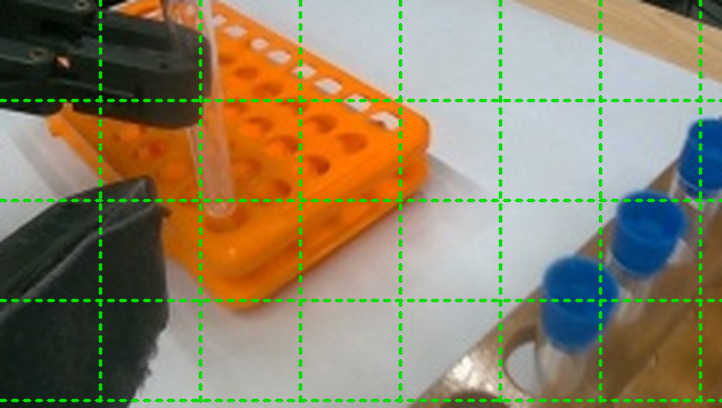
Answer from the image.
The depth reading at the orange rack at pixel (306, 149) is 0.309 metres.
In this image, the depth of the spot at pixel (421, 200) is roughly 0.345 metres.
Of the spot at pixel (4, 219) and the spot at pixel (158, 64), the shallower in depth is the spot at pixel (158, 64).
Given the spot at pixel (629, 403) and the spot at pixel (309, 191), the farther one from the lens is the spot at pixel (309, 191).
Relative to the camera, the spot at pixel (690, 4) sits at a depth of 1.643 metres.
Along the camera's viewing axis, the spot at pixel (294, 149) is 0.320 metres out.
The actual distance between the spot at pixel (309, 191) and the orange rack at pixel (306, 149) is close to 0.030 metres.
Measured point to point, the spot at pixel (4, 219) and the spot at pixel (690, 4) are 1.744 metres apart.
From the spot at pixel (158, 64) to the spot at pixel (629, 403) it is 0.200 metres.
